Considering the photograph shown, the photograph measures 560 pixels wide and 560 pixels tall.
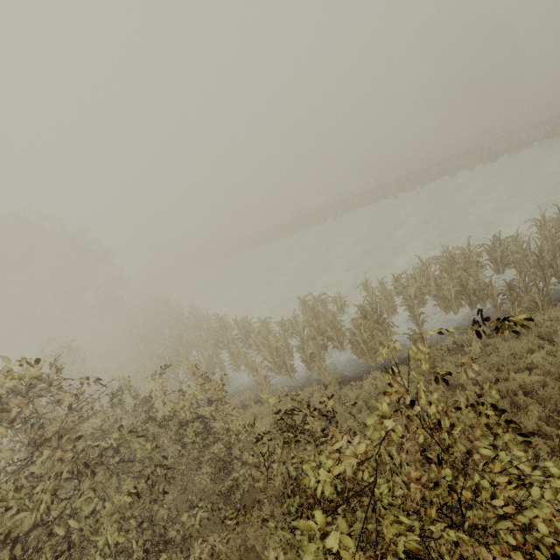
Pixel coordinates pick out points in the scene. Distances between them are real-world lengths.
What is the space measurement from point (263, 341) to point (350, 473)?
34.9ft

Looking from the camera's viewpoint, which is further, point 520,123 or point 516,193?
point 520,123

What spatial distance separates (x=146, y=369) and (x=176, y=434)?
11.8 m

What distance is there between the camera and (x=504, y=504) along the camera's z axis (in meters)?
2.11

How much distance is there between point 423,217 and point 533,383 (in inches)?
742

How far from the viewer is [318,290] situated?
19.2 m

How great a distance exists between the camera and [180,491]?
7551 millimetres

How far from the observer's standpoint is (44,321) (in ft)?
84.1

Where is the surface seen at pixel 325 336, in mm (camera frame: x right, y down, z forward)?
(1780, 2230, 11062)

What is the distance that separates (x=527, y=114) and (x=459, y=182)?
26.4 meters

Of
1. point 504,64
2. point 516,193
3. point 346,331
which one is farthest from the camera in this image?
point 504,64

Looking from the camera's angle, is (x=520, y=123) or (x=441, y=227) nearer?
(x=441, y=227)

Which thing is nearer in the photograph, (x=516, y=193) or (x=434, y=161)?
(x=516, y=193)

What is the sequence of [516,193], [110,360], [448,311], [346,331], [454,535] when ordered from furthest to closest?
1. [110,360]
2. [516,193]
3. [448,311]
4. [346,331]
5. [454,535]

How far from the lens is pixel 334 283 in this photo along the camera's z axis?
19.0 m

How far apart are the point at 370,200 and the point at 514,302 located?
27.5 metres

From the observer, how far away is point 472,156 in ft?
89.4

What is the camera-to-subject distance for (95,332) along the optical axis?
3269 centimetres
